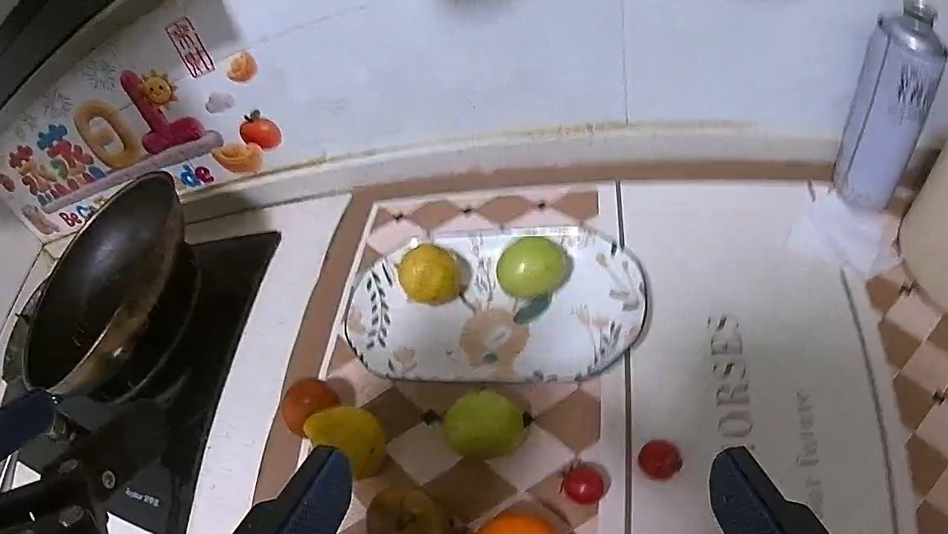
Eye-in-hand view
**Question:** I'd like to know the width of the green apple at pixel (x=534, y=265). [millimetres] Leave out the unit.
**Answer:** 61

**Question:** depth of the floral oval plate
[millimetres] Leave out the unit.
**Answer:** 438

